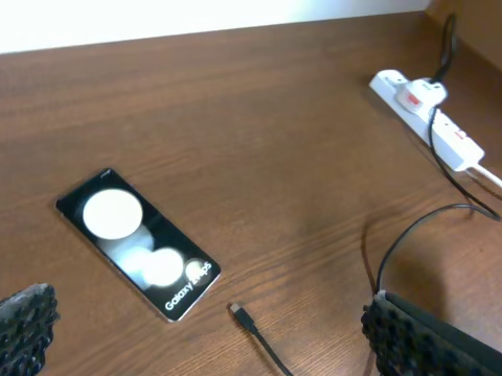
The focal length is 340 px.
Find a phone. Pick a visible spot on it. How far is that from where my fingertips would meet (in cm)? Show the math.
Where the fingertips would meet: at (214, 308), depth ≈ 9.5 cm
Phone: at (156, 256), depth ≈ 32.4 cm
Ahead = object depth - fingertip depth = 32.4 - 9.5 = 22.9 cm
Right of the fingertips ≈ -5.8 cm
Down from the fingertips ≈ 3.1 cm
Total distance = √(ahead² + right² + down²) = √(22.9² + (-5.8)² + 3.1²) = 23.8 cm
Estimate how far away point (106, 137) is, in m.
0.400
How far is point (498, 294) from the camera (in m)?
0.403
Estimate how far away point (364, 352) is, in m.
0.325
